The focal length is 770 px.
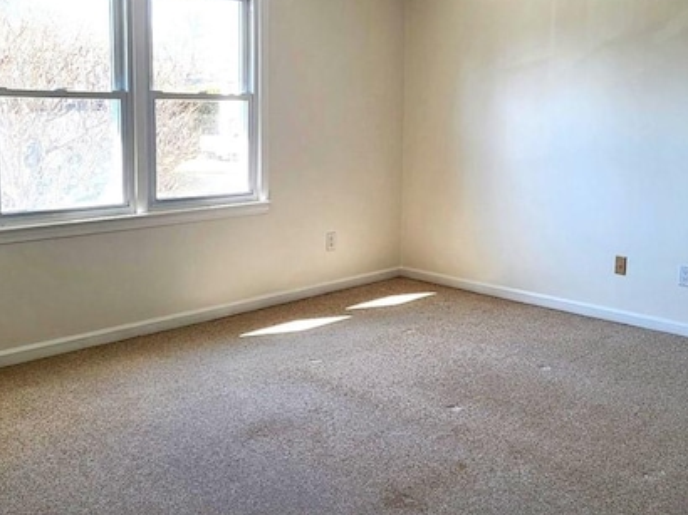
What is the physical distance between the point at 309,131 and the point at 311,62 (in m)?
0.45

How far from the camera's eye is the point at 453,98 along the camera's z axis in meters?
5.32

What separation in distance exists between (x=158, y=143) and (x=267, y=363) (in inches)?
55.1

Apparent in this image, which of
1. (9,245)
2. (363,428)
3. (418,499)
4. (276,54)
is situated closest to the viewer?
(418,499)

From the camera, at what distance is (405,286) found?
557 centimetres

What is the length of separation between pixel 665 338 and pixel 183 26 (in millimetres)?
3281

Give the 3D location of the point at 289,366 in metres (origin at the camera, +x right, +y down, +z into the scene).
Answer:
(-0.27, 0.54, 3.90)

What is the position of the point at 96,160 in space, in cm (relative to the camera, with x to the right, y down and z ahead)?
(-130, -52, 411)

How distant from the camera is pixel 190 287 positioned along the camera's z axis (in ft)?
15.1

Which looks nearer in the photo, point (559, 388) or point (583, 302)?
point (559, 388)

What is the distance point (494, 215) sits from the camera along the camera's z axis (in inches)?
206

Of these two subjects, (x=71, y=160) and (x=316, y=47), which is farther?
(x=316, y=47)

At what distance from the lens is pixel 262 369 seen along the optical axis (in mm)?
3861

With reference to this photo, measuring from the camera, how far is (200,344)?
4.24 metres

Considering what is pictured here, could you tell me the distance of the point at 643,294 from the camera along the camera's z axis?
453 centimetres

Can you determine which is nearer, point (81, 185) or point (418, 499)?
point (418, 499)

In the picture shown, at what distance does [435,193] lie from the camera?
5560 millimetres

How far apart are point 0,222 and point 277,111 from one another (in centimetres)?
177

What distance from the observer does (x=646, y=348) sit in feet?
13.6

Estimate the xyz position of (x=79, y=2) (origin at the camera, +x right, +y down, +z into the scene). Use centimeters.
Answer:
(-135, -131, 393)

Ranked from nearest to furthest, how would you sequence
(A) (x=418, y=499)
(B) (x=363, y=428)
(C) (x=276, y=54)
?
(A) (x=418, y=499), (B) (x=363, y=428), (C) (x=276, y=54)

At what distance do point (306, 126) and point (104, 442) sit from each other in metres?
2.57

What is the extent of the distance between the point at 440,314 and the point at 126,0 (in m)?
2.58
